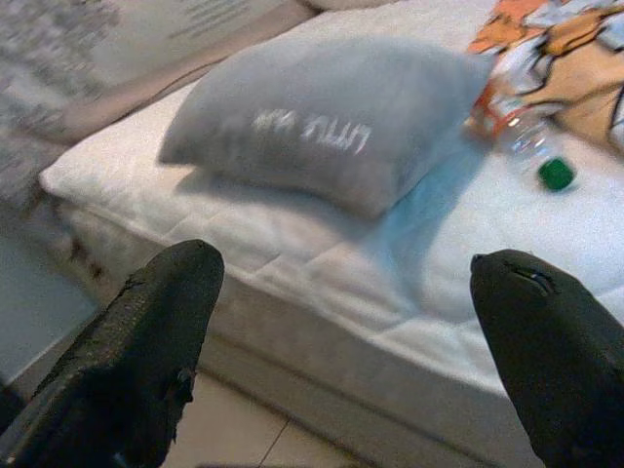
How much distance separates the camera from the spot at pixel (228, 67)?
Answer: 53.3 cm.
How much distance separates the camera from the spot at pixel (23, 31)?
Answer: 90.6 cm.
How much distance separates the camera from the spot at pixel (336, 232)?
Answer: 48.0 cm.
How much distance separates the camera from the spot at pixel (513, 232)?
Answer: 39.0 cm.
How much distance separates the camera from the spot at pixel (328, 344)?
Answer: 54.9 cm.
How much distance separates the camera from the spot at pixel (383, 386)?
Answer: 52.8 cm.
